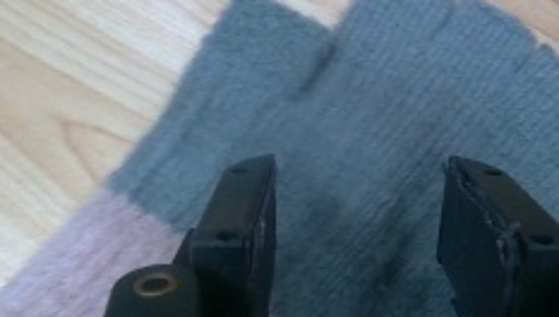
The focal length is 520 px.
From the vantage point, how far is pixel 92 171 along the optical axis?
138 millimetres

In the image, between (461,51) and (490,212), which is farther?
(461,51)

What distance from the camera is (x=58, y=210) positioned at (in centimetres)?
13.4

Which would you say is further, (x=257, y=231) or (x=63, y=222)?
(x=63, y=222)

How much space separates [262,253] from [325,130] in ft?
0.147

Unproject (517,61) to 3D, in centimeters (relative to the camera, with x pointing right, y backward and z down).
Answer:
(6.0, -12.9, -2.4)

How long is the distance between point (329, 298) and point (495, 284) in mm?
37

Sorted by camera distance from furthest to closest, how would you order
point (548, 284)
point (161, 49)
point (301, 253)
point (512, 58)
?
point (161, 49)
point (512, 58)
point (301, 253)
point (548, 284)

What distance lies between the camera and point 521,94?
4.92 inches

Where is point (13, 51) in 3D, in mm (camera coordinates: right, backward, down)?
(-75, -152, -30)

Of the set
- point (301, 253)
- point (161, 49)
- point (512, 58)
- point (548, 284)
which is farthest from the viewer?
point (161, 49)

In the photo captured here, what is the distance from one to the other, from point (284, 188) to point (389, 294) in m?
0.032

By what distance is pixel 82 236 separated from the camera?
5.18 inches

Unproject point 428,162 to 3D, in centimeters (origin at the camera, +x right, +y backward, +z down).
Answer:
(3.3, -11.4, 0.1)

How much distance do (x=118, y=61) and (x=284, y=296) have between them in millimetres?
85

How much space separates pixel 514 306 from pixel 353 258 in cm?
4.0

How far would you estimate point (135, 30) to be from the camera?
15.3cm

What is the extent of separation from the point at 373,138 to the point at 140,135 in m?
0.063

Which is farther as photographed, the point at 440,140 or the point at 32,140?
the point at 32,140

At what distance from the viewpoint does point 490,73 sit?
0.126 meters

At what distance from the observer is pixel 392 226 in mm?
107

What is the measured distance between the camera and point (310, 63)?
134 millimetres

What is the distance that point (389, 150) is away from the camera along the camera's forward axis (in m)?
0.115
